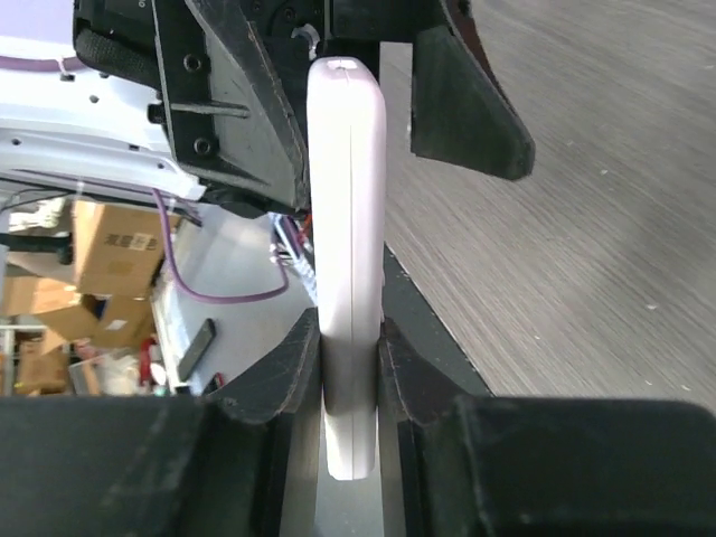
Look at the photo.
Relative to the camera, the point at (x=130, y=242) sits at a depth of 87.1 cm.
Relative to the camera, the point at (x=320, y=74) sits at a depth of 9.5 cm.
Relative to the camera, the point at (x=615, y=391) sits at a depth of 27.9 cm.
